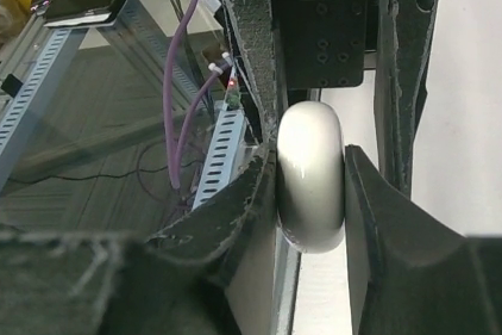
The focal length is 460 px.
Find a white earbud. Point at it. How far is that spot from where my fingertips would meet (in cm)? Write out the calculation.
Where the fingertips would meet: pixel (312, 153), depth ~ 14.9 cm
White earbud: pixel (311, 149), depth ~ 13.4 cm
Forward = object depth - fingertip depth = 13.4 - 14.9 = -1.5 cm
Right of the fingertips ~ 0.0 cm
Down from the fingertips ~ -0.3 cm
Straight-line distance = sqrt(forward**2 + right**2 + down**2) = sqrt((-1.5)**2 + 0.0**2 + (-0.3)**2) = 1.5 cm
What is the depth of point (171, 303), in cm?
4.8
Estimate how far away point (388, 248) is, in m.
0.070
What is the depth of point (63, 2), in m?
0.811
